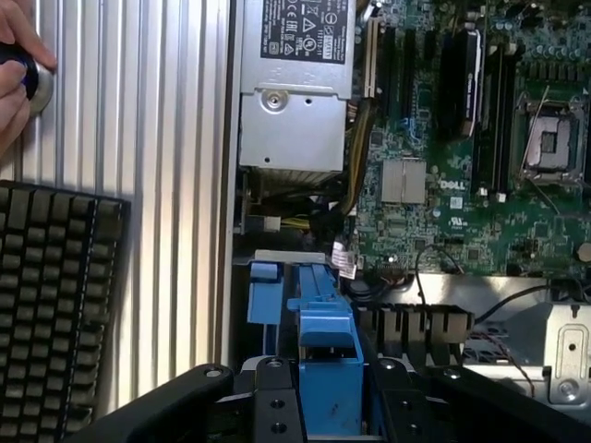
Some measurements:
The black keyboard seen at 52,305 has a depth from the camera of 346 millimetres.
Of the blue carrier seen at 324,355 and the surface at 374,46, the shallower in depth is the blue carrier seen at 324,355.
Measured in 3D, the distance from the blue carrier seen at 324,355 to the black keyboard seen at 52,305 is 334 millimetres.
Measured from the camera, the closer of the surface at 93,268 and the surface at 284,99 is the surface at 284,99.
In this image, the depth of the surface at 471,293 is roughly 396 millimetres.
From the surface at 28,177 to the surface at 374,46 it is 377 millimetres.
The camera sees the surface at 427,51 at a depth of 368 millimetres.
